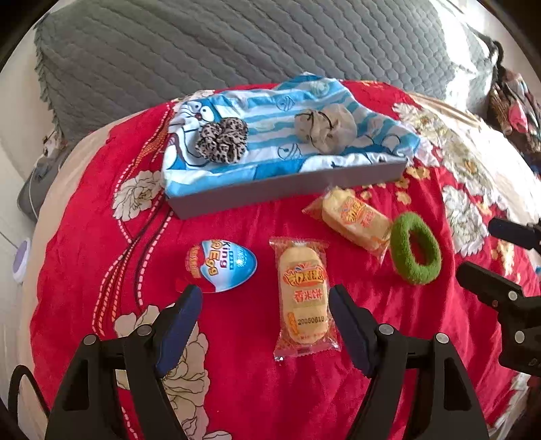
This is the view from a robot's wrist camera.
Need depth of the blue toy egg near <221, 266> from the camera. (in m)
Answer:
The blue toy egg near <221, 266> sits about 0.168 meters away.
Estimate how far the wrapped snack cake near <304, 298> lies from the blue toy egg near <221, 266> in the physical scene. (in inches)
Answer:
Looks like 2.8 inches.
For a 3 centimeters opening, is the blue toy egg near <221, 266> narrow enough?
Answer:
no
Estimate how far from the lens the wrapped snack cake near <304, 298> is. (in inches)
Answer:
It's roughly 6.3 inches from the lens.
